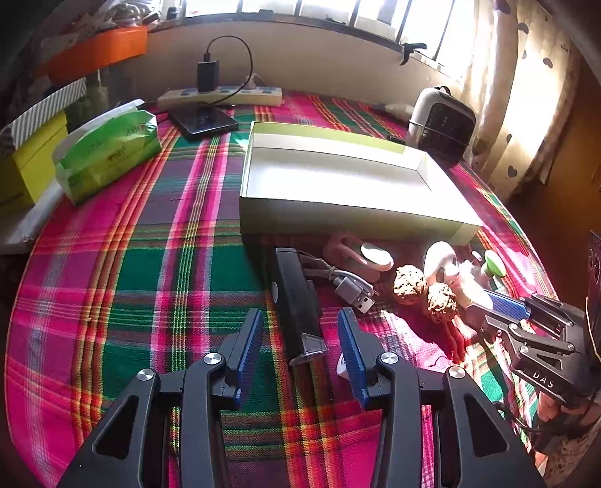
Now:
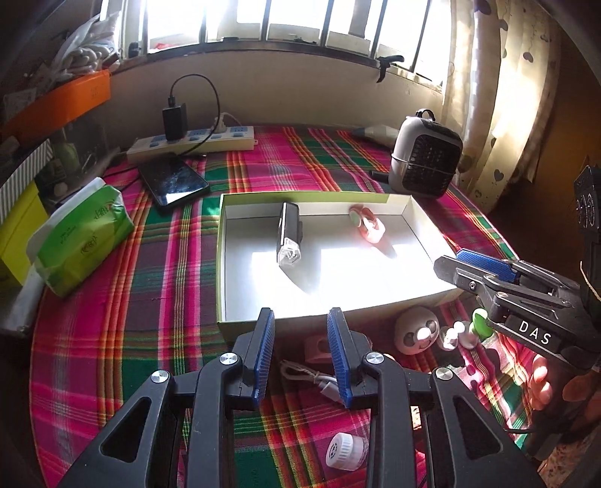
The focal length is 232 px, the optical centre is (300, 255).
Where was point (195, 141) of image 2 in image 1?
[226, 93]
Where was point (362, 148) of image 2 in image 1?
[382, 120]
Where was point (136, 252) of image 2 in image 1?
[161, 166]
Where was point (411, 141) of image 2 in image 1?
[428, 107]
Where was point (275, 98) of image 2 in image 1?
[303, 68]
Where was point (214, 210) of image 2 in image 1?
[241, 141]
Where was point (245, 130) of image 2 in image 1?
[273, 89]
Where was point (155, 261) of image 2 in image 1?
[179, 172]
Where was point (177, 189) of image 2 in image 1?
[207, 124]
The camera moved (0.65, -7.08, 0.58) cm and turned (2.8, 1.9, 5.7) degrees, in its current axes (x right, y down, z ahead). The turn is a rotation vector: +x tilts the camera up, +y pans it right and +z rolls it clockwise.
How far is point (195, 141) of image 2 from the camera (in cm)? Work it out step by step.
Match in image 1: (226, 93)
Lens distortion: too large to triangulate
Depth ≈ 35.0 cm
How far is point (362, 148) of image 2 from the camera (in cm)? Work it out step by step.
Match in image 1: (382, 120)
Lens distortion: too large to triangulate
Depth ≈ 47.3 cm
